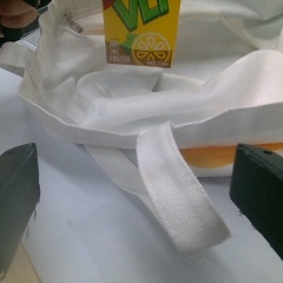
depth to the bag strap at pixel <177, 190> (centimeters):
12.0
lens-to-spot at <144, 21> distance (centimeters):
21.6
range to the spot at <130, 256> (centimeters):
16.8
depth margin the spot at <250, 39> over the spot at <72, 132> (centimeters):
8.7
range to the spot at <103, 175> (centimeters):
22.0
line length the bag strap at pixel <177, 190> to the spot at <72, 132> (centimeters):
12.1
